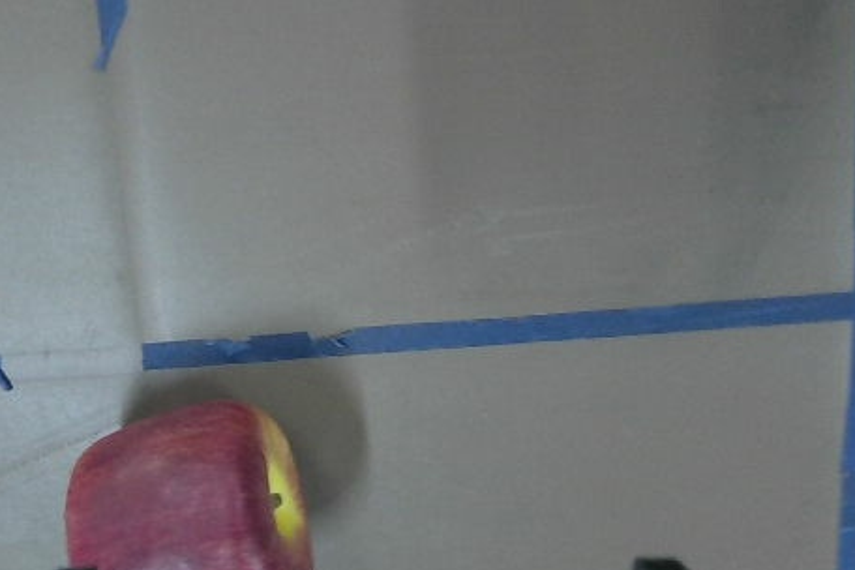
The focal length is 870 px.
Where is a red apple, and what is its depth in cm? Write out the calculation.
Position in the image: (186, 503)
Opposite edges: (72, 559), (303, 501)
Size in the image = √((303 − 72)² + (559 − 501)²) = 238 px
Actual size ≈ 7.5 cm
Depth = focal length × actual size ÷ size in the image = 870 × 7.5 ÷ 238 = 27.4 cm
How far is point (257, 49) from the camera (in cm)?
28.1
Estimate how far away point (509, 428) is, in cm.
30.7
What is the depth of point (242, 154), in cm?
28.8
